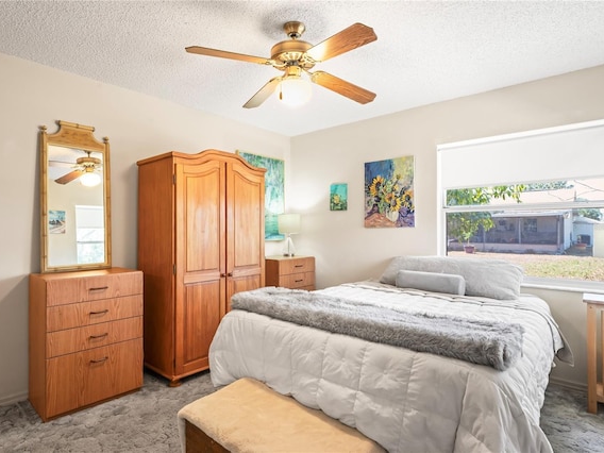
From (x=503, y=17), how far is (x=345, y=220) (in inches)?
96.7

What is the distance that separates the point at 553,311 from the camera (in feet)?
9.49

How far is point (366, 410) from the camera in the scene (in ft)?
4.67

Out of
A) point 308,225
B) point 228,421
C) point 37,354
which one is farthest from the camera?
point 308,225

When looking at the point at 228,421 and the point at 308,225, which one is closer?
the point at 228,421

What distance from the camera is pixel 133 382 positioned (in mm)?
2573

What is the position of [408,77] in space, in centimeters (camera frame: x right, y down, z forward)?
(87, -123, 287)

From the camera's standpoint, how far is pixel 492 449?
1143 millimetres

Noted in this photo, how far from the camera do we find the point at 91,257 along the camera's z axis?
2802 mm

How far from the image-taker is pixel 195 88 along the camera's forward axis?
3.06 metres

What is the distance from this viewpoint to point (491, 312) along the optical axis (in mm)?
2265

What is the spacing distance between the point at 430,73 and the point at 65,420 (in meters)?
3.62

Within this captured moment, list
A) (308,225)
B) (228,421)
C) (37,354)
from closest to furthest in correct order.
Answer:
1. (228,421)
2. (37,354)
3. (308,225)

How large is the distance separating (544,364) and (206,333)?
7.87 feet

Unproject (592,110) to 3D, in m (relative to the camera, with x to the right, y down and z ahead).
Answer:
(2.24, -0.90, 2.75)

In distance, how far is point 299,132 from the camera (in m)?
4.50

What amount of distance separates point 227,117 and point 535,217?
3.20m

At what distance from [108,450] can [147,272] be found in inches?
55.9

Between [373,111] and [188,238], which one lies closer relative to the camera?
[188,238]

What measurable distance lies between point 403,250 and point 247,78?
2.27 m

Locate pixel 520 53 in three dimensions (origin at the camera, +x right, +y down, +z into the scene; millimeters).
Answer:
(1552, -1231, 2518)

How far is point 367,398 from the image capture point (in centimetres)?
145

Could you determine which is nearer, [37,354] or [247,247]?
[37,354]
